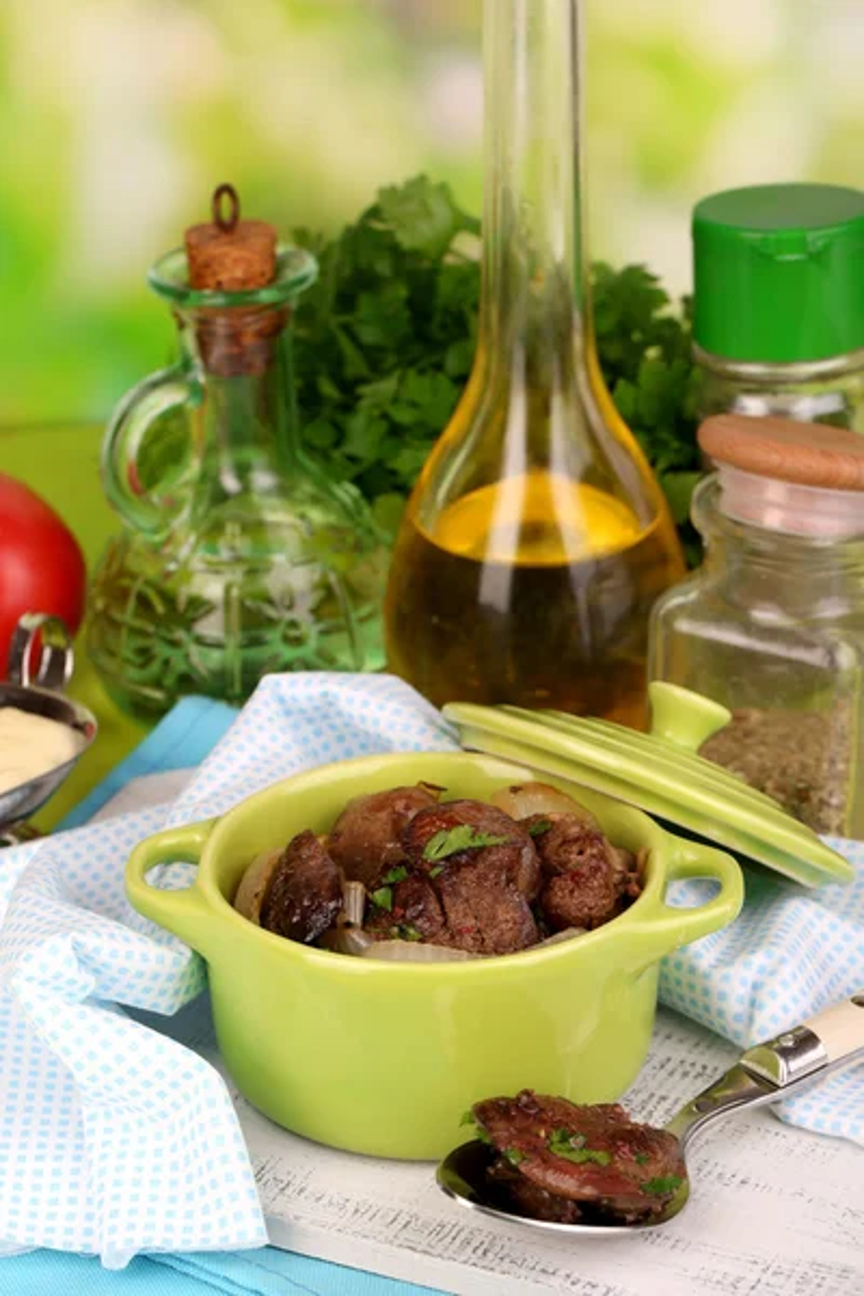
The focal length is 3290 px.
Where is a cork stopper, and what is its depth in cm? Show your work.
Pixel: (230, 273)
Edges: (225, 184), (243, 376)
Apparent size = √((243 − 225)² + (376 − 184)²) = 193 px
True size ≈ 5.6 cm
Depth = focal length × true size ÷ apparent size = 3290 × 5.6 ÷ 193 = 95.5 cm
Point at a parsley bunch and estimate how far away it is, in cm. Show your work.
Pixel: (428, 351)
Edges: (299, 325), (692, 385)
Apparent size = √((692 − 299)² + (385 − 325)²) = 398 px
True size ≈ 13.0 cm
Depth = focal length × true size ÷ apparent size = 3290 × 13.0 ÷ 398 = 107.5 cm
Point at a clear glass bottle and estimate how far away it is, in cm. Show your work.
Pixel: (227, 515)
Edges: (227, 294), (227, 700)
Apparent size = 700 − 294 = 406 px
True size ≈ 12.1 cm
Depth = focal length × true size ÷ apparent size = 3290 × 12.1 ÷ 406 = 98.1 cm
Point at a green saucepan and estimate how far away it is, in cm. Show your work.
Pixel: (420, 1016)
Edges: (130, 899), (731, 921)
Apparent size = √((731 − 130)² + (921 − 899)²) = 601 px
True size ≈ 13.4 cm
Depth = focal length × true size ÷ apparent size = 3290 × 13.4 ÷ 601 = 73.4 cm
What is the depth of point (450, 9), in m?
1.17
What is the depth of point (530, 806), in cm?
78.1
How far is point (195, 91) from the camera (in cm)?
121.5
